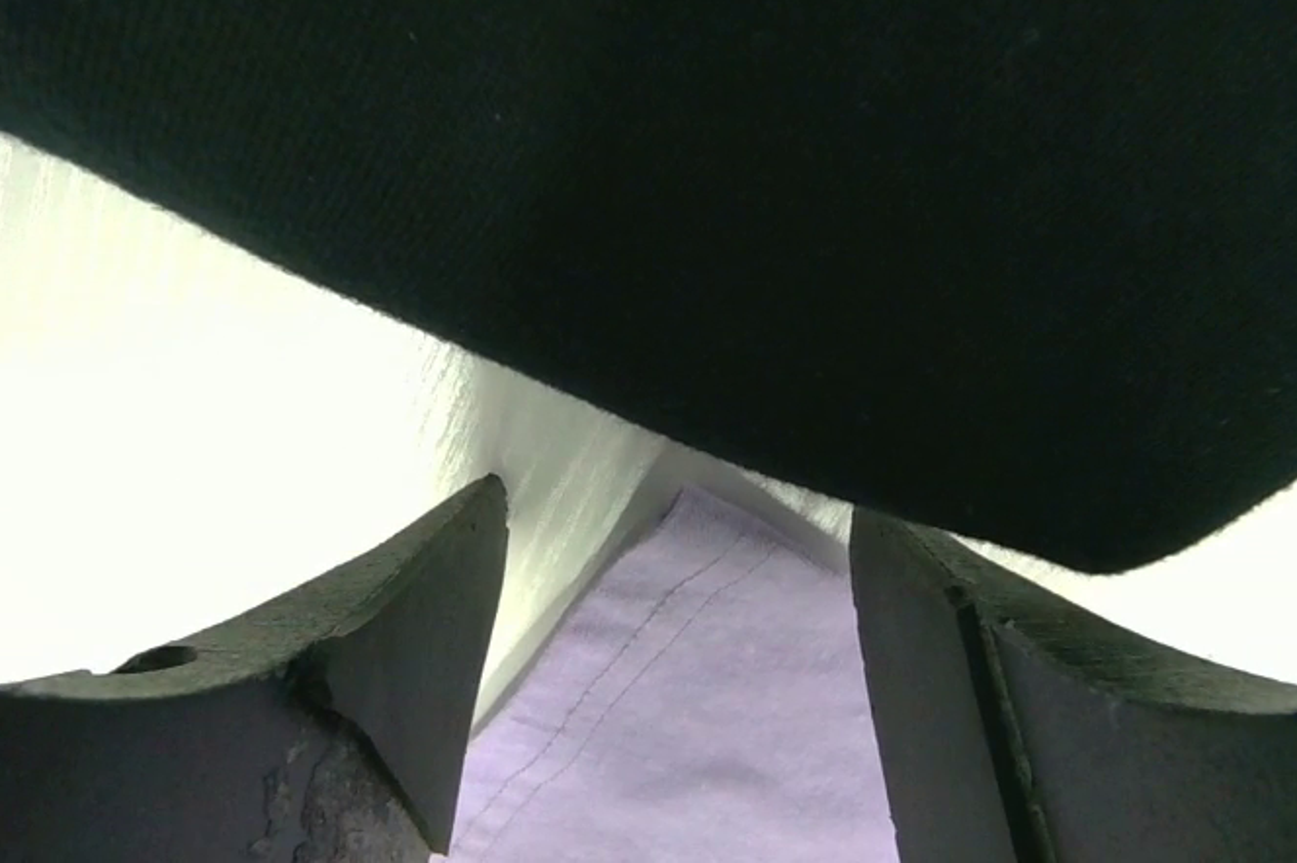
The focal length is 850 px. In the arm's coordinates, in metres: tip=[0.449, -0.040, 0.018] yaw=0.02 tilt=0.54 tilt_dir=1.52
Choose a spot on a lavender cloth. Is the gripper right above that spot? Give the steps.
Lavender cloth: at (676, 746)
Spot straight below the gripper: (674, 494)
Offset right in the image ≈ 0.001 m
Offset up in the image ≈ -0.060 m
Image right, in the arm's axes = (cos(yaw), sin(yaw)) = (cos(0.02), sin(0.02)) = (1.000, 0.020)
Image up, in the arm's axes = (-sin(yaw), cos(yaw)) = (-0.020, 1.000)
Move = offset right × image right + offset up × image up = 0.001 × (1.000, 0.020) + (-0.060) × (-0.020, 1.000) = (0.002, -0.060) m
Target = tip + move = (0.449, -0.040) + (0.002, -0.060) = (0.451, -0.100) m
Distance to move = √(0.002² + (-0.060)²) = 0.060 m
Lined up (within 0.02 m)? 0.060 ≥ 0.02, so no
